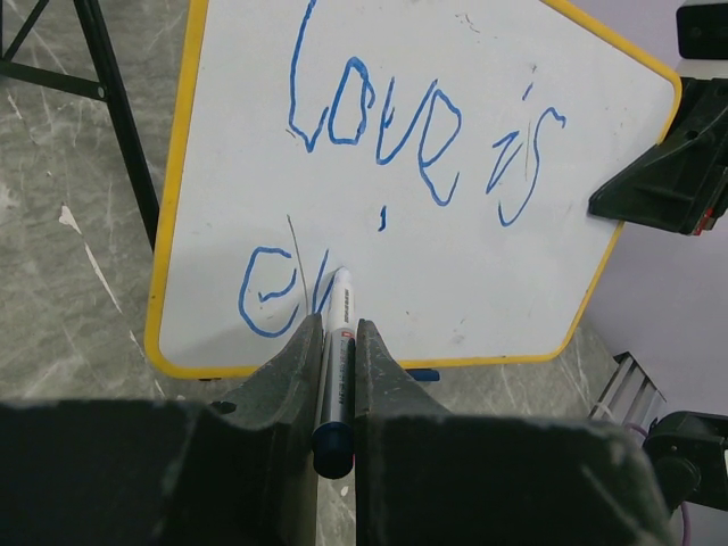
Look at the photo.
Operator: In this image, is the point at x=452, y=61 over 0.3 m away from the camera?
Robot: No
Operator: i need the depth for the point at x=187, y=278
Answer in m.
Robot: 0.171 m or so.
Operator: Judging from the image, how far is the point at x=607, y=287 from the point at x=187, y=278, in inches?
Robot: approx 27.7 in
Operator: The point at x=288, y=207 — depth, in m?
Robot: I'd say 0.181 m.
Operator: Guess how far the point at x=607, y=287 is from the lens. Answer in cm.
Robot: Around 70.4 cm.
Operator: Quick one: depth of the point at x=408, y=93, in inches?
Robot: Around 7.3 in.
